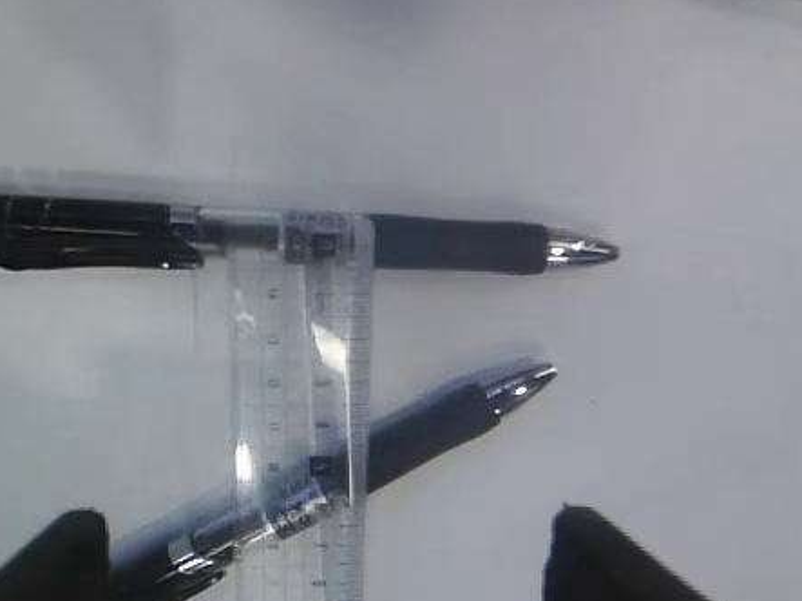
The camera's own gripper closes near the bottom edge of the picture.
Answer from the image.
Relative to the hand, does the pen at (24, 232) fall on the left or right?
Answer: left
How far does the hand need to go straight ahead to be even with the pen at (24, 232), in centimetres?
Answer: around 8 centimetres
